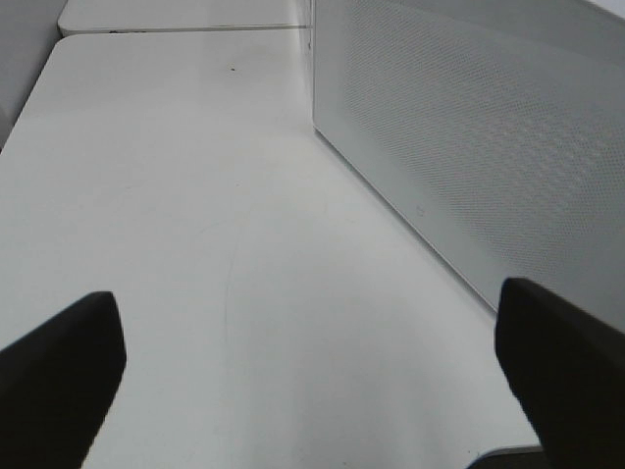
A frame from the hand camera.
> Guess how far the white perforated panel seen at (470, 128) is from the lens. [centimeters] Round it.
It's about 33 centimeters away.
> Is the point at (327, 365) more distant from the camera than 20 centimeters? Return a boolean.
True
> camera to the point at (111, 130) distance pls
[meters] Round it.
Looks like 0.55 meters.
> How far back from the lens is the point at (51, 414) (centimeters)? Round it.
Around 9 centimeters.
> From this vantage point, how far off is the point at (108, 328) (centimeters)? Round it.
I'd say 11 centimeters.
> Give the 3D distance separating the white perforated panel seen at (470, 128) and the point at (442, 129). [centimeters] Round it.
My estimate is 3 centimeters.
